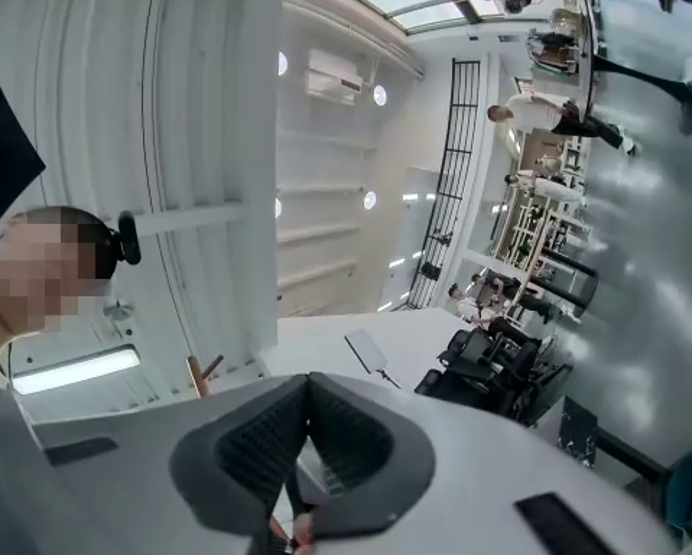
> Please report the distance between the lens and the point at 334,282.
~8.11m
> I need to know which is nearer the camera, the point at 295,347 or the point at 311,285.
the point at 295,347
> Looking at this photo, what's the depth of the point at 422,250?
~7.93m
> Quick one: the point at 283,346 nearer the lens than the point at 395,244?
yes
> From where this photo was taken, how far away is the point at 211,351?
~2.02m
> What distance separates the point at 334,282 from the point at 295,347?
~5.66m
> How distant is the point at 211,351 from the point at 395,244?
~7.25m
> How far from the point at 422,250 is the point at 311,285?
~4.22m
